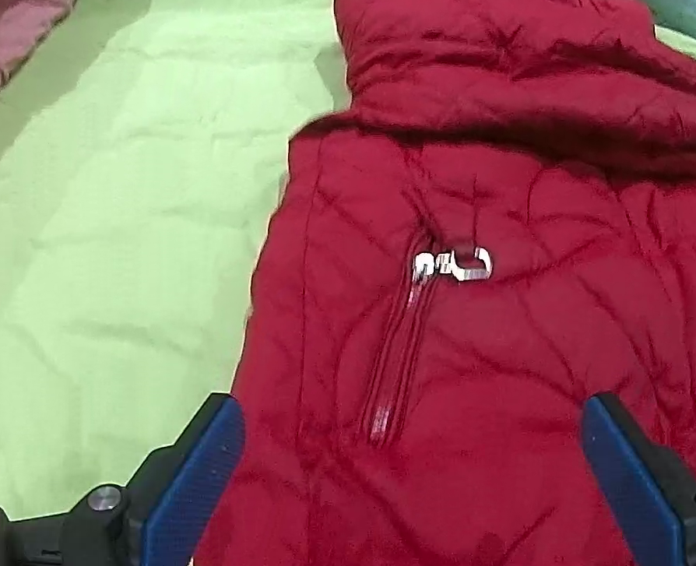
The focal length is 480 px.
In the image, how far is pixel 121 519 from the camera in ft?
0.229

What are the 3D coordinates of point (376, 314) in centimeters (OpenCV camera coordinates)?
(1.3, 1.5, 22.3)

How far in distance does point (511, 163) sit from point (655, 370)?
0.166 metres

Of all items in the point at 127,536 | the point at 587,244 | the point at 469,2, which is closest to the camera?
the point at 127,536

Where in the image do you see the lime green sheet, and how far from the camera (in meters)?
(44,265), 0.274 meters

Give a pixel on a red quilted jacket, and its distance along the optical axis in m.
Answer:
[513,304], 0.230 m

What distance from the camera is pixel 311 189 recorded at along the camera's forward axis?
0.273 metres

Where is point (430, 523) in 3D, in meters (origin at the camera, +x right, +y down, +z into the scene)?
(0.026, 0.083, 0.148)

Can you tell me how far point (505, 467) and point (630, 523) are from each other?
101 mm

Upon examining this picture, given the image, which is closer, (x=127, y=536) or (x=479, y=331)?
(x=127, y=536)

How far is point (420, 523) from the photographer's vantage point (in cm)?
14.8

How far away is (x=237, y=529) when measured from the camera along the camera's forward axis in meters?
0.139

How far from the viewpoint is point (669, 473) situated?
0.229ft

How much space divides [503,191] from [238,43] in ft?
1.043

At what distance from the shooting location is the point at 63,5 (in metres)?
0.462

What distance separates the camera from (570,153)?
315 mm

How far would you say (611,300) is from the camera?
0.235m

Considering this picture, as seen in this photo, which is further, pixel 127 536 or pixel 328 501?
pixel 328 501

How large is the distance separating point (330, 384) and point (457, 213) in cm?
13.0
